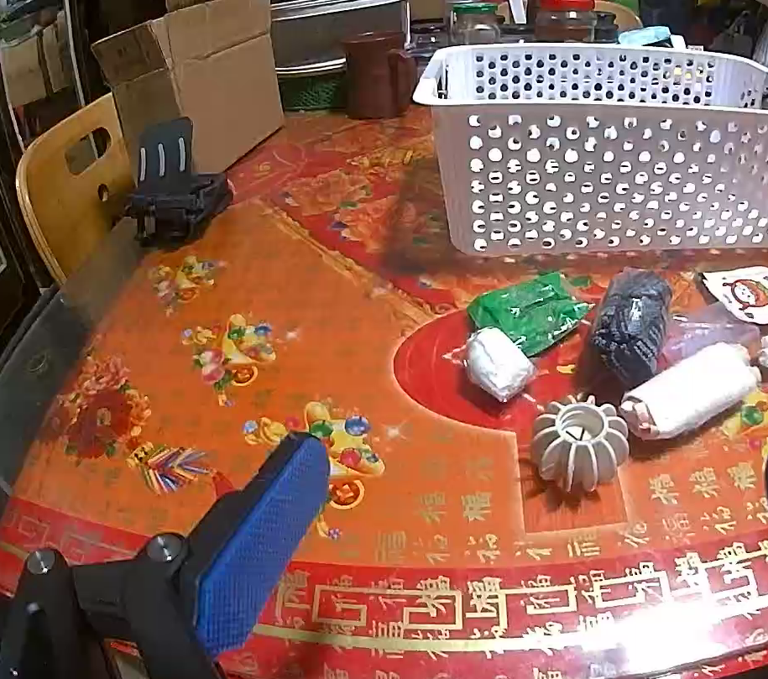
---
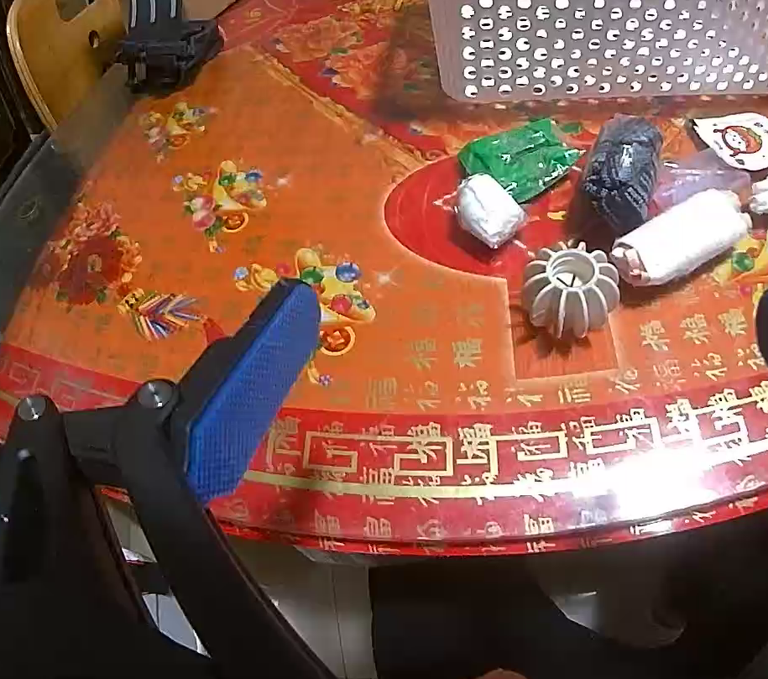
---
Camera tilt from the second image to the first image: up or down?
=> Up.
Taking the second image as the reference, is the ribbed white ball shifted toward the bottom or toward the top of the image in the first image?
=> Toward the bottom.
